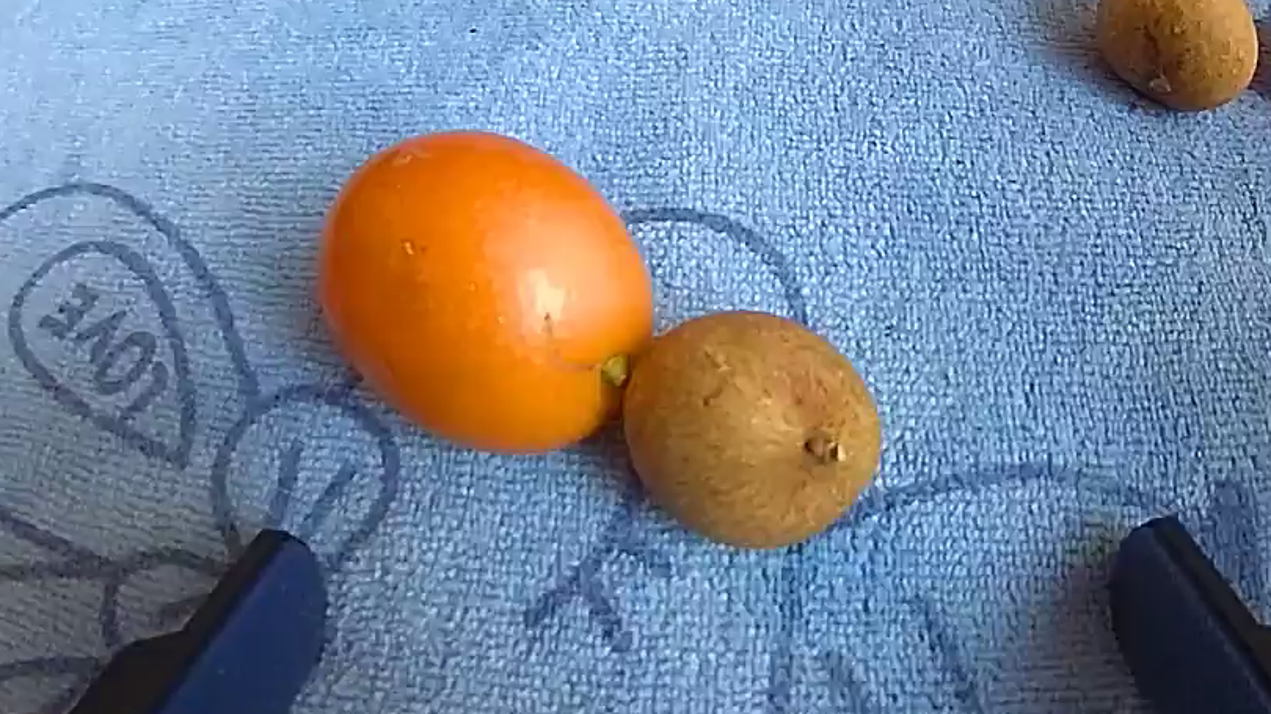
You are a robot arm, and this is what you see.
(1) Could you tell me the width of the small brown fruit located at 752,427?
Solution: About 2.8 cm
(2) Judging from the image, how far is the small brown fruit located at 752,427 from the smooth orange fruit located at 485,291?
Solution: About 3.1 cm
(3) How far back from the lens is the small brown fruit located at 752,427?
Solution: About 9.8 cm
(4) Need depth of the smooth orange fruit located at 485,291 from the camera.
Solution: About 9.9 cm
